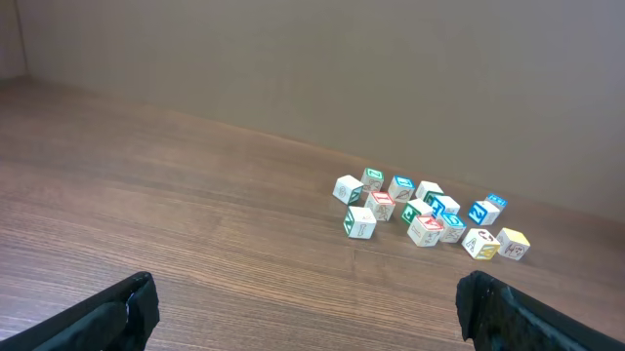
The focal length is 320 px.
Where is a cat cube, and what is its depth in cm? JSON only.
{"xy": [358, 223], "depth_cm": 39.4}
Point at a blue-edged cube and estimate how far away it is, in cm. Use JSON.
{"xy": [482, 213], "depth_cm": 50.8}
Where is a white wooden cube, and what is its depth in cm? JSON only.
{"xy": [480, 244], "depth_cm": 42.2}
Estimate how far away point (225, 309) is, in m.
0.275
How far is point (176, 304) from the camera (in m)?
0.267
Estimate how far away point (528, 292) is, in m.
0.399
